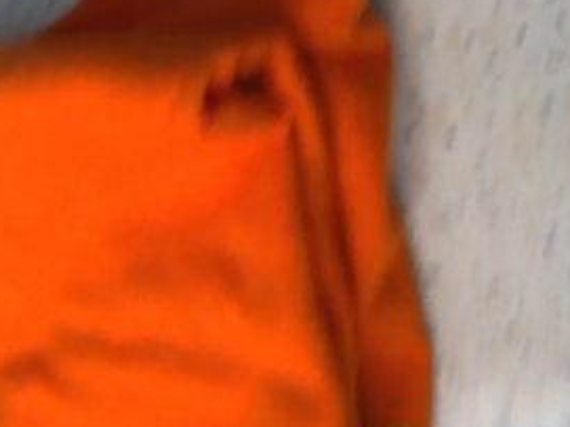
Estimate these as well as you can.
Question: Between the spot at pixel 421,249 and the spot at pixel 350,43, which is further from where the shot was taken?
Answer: the spot at pixel 421,249

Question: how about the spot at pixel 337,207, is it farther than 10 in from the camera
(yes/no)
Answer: no

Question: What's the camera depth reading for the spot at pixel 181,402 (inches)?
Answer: roughly 7.8 in

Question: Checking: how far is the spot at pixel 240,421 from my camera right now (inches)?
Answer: roughly 7.5 in

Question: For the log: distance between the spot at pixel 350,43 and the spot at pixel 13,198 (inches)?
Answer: roughly 3.5 in

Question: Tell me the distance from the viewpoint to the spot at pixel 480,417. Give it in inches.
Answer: roughly 7.7 in

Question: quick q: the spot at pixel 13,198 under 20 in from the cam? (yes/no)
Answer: yes

